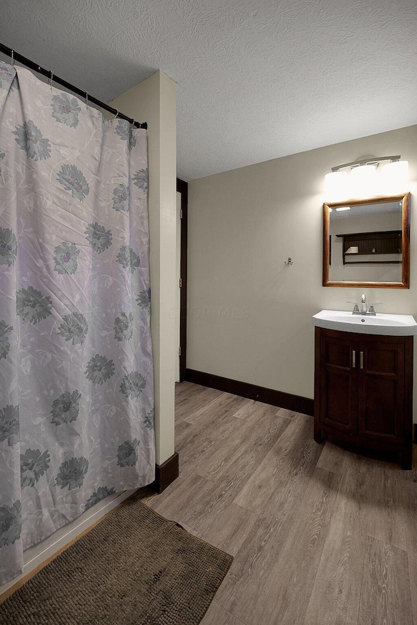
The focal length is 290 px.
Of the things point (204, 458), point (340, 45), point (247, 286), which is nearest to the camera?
point (340, 45)

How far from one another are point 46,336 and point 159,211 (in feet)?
2.92

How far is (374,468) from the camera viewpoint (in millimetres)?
1945

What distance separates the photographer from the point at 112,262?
5.03ft

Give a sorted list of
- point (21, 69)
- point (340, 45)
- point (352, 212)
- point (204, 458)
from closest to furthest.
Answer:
point (21, 69)
point (340, 45)
point (204, 458)
point (352, 212)

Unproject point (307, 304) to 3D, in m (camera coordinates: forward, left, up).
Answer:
(2.70, -0.92, 0.08)

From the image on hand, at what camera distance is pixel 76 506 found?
1.39 m

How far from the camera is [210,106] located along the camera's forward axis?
1.97 m

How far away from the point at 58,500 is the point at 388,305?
8.26 feet

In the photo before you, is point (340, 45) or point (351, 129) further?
point (351, 129)

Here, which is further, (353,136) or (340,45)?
(353,136)

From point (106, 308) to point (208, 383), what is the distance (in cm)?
213

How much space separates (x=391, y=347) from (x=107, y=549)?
1.96 meters

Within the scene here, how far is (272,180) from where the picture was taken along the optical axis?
282 cm

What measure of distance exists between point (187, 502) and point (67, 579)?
64 centimetres

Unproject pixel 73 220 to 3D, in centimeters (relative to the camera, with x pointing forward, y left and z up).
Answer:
(138, 64, 44)

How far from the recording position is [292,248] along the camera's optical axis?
275cm

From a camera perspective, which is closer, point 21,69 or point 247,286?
point 21,69

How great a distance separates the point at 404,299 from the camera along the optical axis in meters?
2.26

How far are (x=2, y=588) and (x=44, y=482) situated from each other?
398 mm

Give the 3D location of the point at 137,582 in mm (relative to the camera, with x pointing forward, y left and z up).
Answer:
(1211, 295, -1127)

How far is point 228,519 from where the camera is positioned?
1537 mm

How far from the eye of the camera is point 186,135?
7.77 ft
